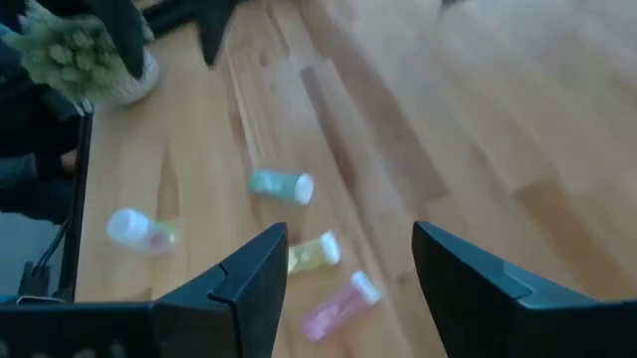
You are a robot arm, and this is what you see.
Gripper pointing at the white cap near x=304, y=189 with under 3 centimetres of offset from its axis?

no

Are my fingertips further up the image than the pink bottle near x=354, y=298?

yes

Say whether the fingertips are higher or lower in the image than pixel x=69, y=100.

lower

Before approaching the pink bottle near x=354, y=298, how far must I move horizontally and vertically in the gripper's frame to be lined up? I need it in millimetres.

14 millimetres to the right, 132 millimetres down

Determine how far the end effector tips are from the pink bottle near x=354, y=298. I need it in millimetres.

180 millimetres

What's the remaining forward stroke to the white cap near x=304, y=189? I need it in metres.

0.196 metres

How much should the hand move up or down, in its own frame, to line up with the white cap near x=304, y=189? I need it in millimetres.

65 millimetres down

